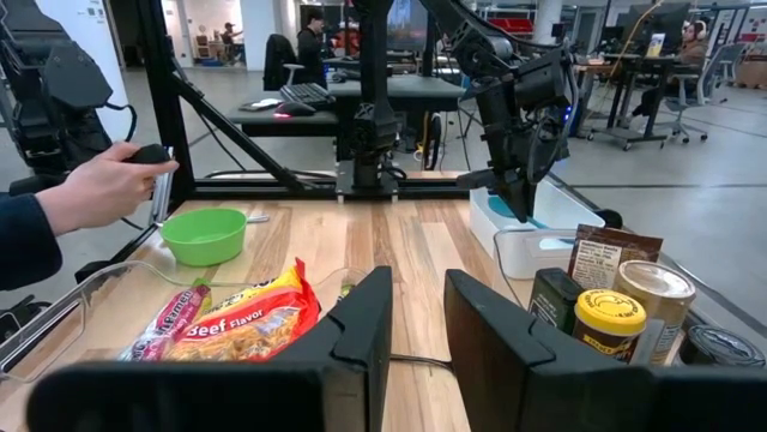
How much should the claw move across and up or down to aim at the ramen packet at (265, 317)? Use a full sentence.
To face the ramen packet at (265, 317) head-on, the hand should translate 10 centimeters to the left and 11 centimeters down.
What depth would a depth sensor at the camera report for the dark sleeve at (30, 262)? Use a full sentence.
The distance from the camera to the dark sleeve at (30, 262) is 37 centimeters.
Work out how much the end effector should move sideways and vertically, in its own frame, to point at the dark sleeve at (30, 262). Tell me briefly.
It's 35 centimeters to the left and 11 centimeters down.
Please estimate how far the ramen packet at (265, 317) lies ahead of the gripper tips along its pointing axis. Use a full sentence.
Only counting the approach direction, the ramen packet at (265, 317) is forward of the fingertip plane by 14 centimeters.
